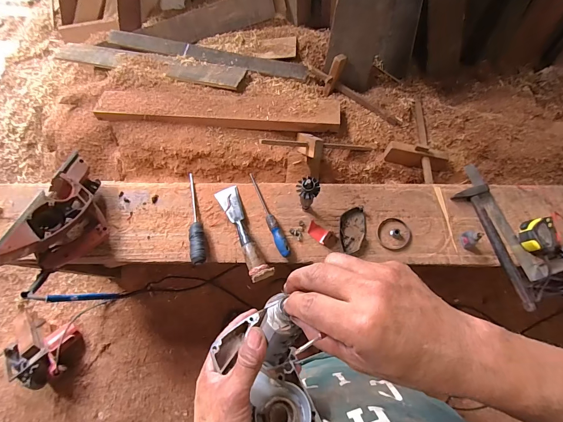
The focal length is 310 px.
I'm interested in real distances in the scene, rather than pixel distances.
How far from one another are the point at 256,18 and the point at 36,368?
1490mm

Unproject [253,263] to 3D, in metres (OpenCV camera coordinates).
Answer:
(-0.062, 0.116, 0.674)

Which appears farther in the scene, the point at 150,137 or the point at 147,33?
the point at 147,33

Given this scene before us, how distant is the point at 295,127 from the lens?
93.9 cm

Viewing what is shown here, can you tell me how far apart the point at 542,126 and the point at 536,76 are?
25.4 centimetres

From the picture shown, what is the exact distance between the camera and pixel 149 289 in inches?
52.23

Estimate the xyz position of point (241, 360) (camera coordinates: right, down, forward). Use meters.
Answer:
(-0.038, 0.143, 0.293)

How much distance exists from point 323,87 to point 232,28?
0.404 m

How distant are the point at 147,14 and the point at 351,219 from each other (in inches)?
43.60

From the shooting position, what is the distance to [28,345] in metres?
1.139

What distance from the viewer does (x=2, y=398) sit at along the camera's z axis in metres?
1.257

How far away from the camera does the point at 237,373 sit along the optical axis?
287mm

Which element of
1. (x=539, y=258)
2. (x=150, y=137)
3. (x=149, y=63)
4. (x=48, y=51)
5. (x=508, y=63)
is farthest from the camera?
(x=48, y=51)

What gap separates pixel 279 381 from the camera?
12.97 inches

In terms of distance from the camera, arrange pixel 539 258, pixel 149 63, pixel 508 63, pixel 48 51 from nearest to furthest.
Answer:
pixel 539 258, pixel 149 63, pixel 508 63, pixel 48 51

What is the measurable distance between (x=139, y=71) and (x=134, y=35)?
20.3cm

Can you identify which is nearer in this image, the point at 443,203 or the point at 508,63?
the point at 443,203

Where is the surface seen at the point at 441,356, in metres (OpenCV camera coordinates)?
(0.111, 0.101, 0.214)

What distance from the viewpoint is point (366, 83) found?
40.64 inches

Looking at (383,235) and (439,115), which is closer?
(383,235)

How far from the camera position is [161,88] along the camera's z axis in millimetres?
1005

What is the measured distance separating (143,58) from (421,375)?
1.241 m

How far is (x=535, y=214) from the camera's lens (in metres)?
0.740
